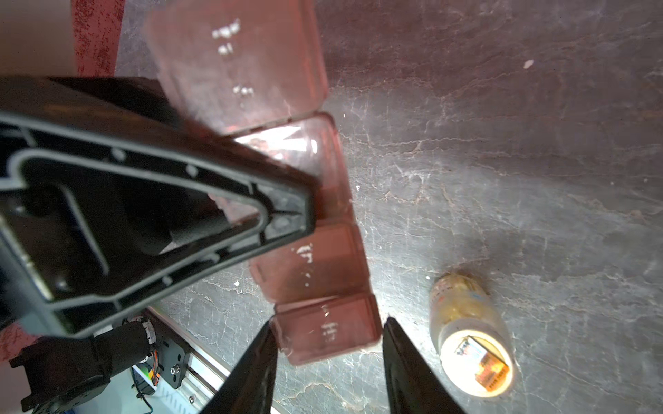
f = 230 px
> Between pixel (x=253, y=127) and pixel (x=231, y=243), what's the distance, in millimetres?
~32 millimetres
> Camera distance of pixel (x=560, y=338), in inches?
~7.7 inches
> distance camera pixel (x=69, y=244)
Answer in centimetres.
~6.3 centimetres
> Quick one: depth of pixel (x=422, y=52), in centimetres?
~23.8 centimetres
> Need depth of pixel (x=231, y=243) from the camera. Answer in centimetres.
~6.8 centimetres
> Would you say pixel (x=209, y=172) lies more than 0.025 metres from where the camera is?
yes
